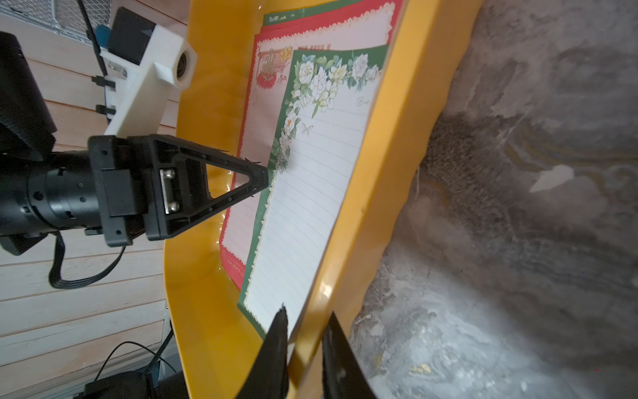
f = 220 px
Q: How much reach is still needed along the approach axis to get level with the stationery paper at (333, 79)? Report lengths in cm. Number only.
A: 10.5
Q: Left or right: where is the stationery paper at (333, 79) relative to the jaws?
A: right
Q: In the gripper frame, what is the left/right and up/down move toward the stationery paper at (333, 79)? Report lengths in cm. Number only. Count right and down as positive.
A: (1.7, -8.7)
